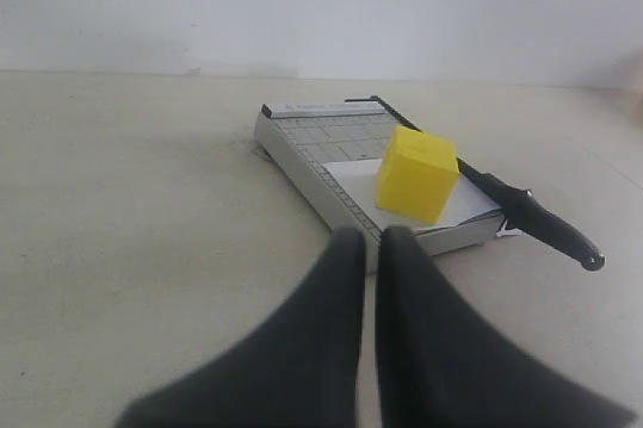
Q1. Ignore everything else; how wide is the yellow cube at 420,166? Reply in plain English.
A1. A grasp on the yellow cube at 420,166 requires a jaw opening of about 6.9 centimetres.

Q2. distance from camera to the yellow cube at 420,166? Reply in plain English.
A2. Looking through the camera, the yellow cube at 420,166 is about 51.0 centimetres away.

